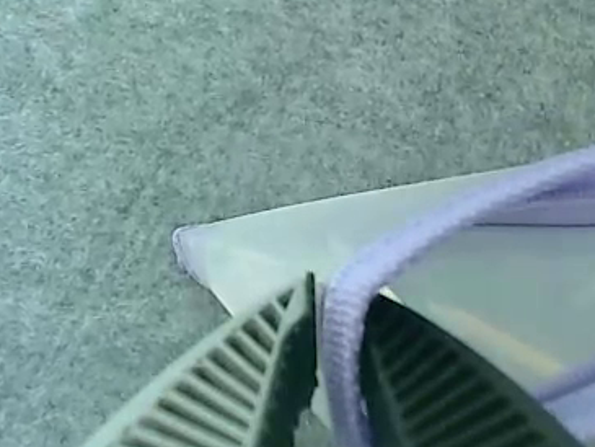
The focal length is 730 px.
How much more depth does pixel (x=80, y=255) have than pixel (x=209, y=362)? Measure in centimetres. 18.7cm.
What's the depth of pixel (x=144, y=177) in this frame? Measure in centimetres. 31.1cm.
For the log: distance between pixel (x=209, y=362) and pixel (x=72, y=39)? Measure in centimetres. 24.1cm.
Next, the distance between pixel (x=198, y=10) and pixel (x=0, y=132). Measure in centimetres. 9.7cm.
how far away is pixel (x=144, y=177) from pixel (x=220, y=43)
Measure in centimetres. 7.0cm.
